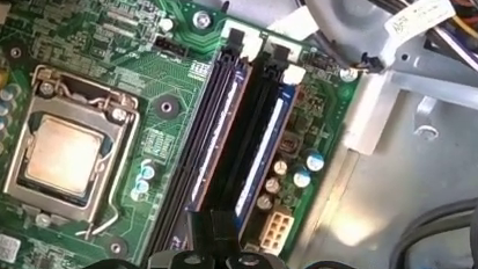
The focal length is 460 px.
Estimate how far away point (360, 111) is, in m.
0.22
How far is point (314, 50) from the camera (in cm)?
21.1
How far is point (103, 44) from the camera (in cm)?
21.2
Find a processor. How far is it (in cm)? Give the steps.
Position in the image: (64, 157)
Edges: (51, 189), (73, 123)
Apparent size = √((73 − 51)² + (189 − 123)²) = 70 px
Actual size ≈ 3.4 cm
Depth = focal length × actual size / apparent size = 460 × 3.4 / 70 = 22.3 cm
